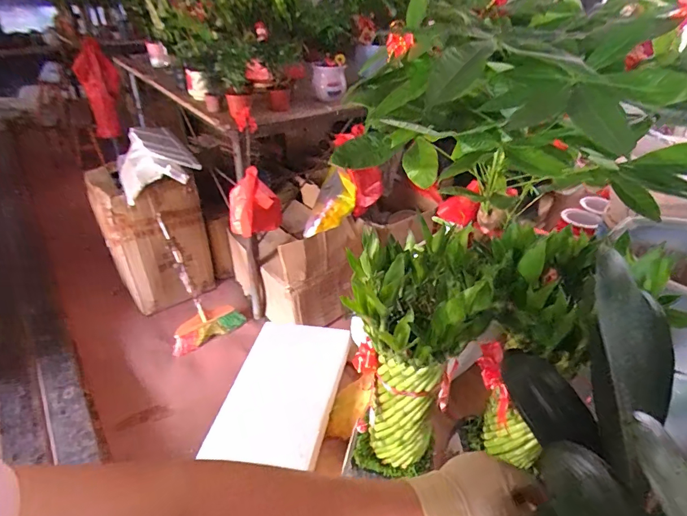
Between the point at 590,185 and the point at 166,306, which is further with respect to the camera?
the point at 166,306

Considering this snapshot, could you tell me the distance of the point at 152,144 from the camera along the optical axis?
2102mm

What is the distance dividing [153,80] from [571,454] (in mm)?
2790

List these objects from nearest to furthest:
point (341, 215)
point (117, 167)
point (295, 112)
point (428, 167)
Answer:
point (428, 167)
point (295, 112)
point (341, 215)
point (117, 167)

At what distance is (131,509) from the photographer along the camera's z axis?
282 millimetres

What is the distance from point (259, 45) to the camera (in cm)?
145.2

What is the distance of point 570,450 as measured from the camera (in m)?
0.31

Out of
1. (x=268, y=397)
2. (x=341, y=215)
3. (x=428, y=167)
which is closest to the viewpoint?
(x=428, y=167)

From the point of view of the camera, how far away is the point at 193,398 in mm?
1980

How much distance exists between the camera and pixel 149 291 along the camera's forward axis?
2.21 m

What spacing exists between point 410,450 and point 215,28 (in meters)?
1.67

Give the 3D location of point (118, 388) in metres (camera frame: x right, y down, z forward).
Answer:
(-1.064, 0.617, 2.024)

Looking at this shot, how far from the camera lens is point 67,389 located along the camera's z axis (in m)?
1.77

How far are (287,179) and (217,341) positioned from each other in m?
0.88

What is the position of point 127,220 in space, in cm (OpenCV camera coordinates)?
(-100.8, -17.6, 199.8)

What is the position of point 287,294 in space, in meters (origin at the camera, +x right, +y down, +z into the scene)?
(-0.249, 0.161, 1.894)

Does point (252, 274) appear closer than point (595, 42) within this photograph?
No

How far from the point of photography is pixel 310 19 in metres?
1.42

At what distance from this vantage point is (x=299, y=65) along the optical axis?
5.228 ft

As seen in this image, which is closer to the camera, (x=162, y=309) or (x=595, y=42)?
(x=595, y=42)

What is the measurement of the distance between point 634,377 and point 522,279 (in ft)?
0.40

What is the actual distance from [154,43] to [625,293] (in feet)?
9.00

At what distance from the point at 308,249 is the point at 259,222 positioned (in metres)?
0.30
